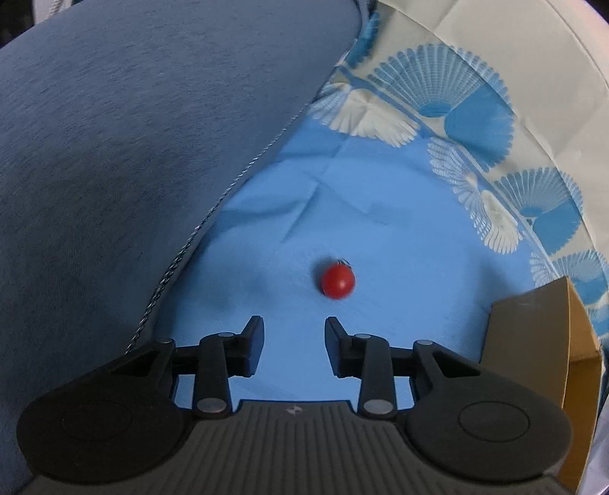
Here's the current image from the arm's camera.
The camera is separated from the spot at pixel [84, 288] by 3.7 in.
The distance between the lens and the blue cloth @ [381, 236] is 12.2 in.
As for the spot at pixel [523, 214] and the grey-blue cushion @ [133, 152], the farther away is the spot at pixel [523, 214].
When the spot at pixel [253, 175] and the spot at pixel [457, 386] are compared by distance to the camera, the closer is the spot at pixel [457, 386].
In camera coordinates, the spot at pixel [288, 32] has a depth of 7.1 in.
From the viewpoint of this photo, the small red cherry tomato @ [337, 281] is 9.7 in away.
